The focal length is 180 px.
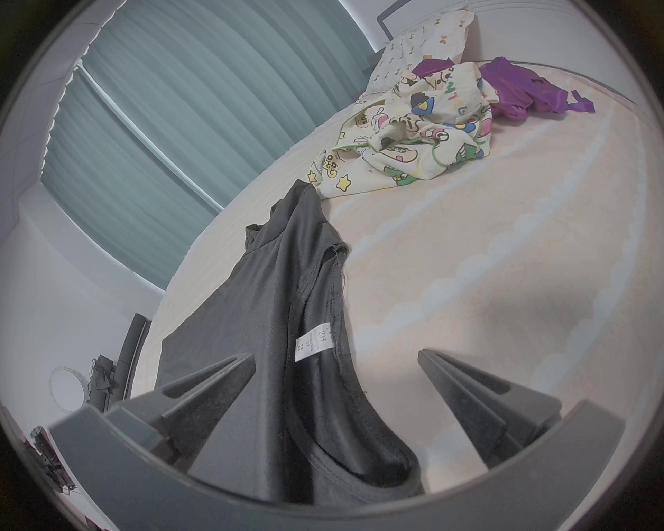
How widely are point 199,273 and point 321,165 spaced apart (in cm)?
50.7

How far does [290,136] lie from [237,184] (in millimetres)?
588

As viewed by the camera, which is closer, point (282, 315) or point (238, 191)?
point (282, 315)

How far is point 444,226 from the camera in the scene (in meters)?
0.125

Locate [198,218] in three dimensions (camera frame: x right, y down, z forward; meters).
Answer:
(-1.253, -0.445, 1.423)

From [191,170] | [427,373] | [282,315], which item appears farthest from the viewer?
[191,170]

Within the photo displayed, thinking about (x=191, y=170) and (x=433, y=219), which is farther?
(x=191, y=170)

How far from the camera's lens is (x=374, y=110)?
23.2 cm

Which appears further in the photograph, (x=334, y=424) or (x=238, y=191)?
(x=238, y=191)

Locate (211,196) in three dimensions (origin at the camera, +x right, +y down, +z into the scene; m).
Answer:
(-1.048, -0.607, 1.331)

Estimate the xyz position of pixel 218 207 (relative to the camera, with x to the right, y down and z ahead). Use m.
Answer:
(-1.020, -0.520, 1.405)

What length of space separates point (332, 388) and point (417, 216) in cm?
14.9

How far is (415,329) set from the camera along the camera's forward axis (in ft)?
0.327

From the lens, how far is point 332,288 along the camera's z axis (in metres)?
0.147

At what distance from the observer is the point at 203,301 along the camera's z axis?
0.332m

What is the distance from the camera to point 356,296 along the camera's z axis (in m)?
0.138

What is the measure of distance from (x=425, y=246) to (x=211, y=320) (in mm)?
309

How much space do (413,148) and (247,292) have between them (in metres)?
0.270

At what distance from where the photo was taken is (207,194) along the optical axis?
1.297 meters

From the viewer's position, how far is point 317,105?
3.470ft

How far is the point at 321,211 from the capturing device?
0.219m

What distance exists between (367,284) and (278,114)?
1.506 m

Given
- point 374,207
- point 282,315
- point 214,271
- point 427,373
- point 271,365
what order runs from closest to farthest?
point 427,373 → point 271,365 → point 282,315 → point 374,207 → point 214,271
